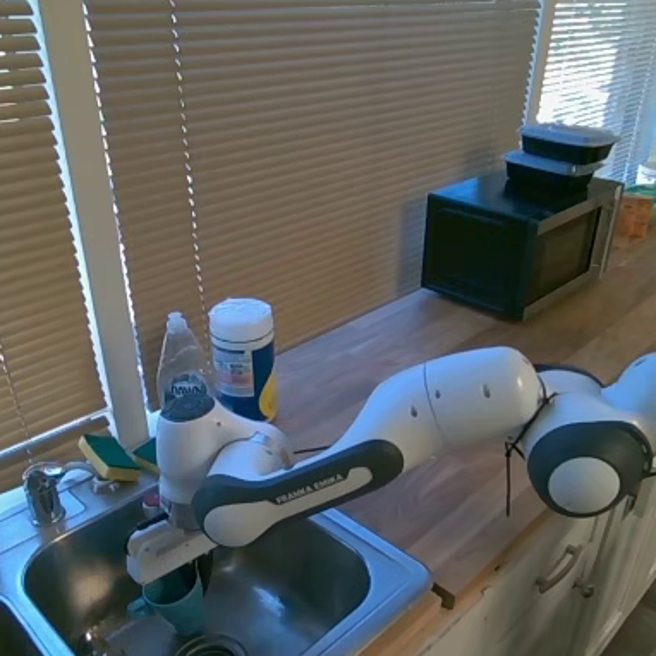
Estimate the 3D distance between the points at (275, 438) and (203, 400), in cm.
10.4
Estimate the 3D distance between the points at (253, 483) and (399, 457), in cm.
16.8
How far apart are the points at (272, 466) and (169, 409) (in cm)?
15.1
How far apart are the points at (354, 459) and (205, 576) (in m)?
0.40
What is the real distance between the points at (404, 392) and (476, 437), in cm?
9.2
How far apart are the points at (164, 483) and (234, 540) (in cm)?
16.0
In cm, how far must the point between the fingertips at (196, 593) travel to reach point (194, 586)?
3.3
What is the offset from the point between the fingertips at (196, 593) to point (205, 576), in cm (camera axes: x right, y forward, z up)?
1.6, -2.2, 3.2
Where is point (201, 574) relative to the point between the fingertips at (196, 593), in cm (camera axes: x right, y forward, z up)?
1.2, -2.9, 3.7
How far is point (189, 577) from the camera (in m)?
1.01
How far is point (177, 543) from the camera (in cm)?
95.6
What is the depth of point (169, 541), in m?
0.94
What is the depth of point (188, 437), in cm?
85.4
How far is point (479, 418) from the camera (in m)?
0.74
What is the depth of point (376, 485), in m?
0.77
